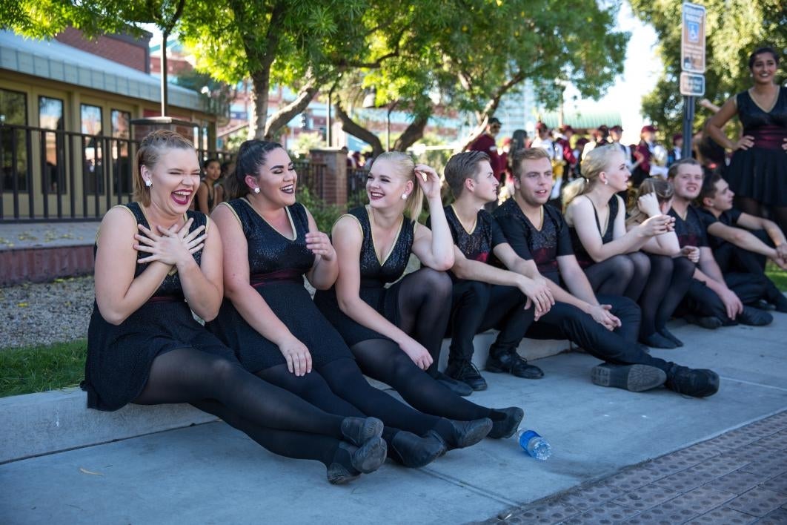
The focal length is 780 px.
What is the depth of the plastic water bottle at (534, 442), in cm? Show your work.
Edges: (517, 431), (549, 456)
True span ~ 18.5 cm
Apparent span = sqrt((549 - 517)**2 + (456 - 431)**2) = 41 px
Distance from the camera = focal length * true span / apparent span = 780 * 18.5 / 41 = 352.0 cm
